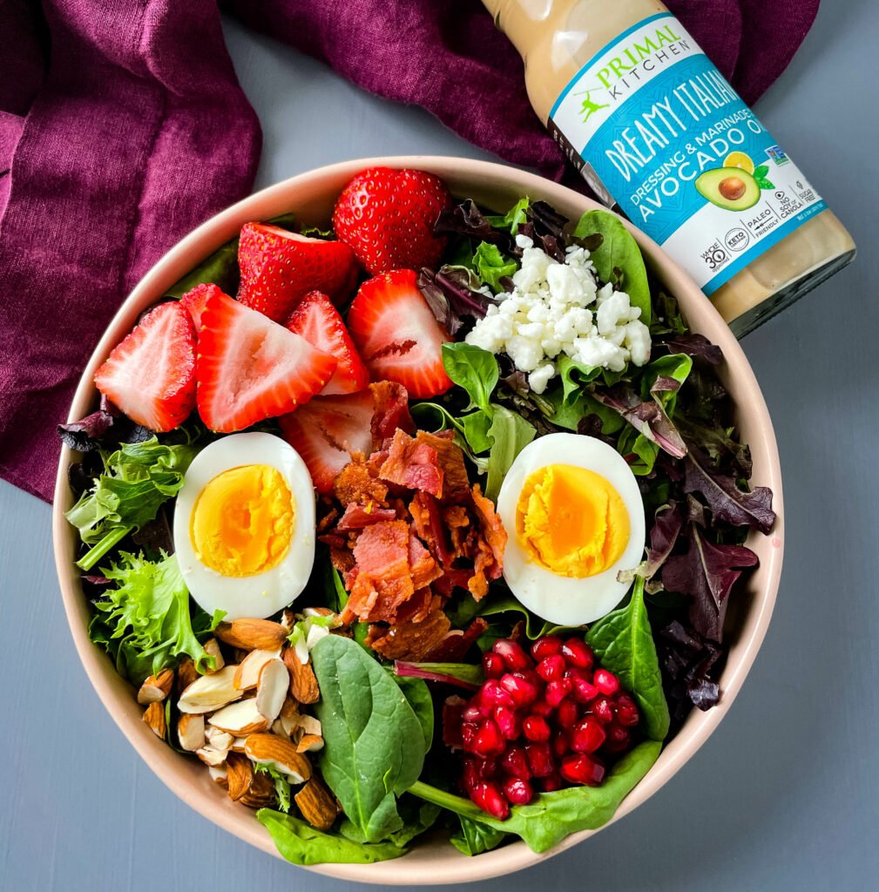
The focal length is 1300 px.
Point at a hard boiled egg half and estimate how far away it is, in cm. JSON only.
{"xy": [571, 526], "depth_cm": 38.0}
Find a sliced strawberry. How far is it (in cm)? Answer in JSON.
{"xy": [253, 368], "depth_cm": 38.1}
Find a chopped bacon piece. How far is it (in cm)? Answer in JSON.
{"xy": [380, 572], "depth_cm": 36.6}
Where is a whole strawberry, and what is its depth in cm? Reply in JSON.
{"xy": [392, 219], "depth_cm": 38.7}
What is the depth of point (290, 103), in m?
0.430
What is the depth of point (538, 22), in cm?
39.1
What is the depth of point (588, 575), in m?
0.378
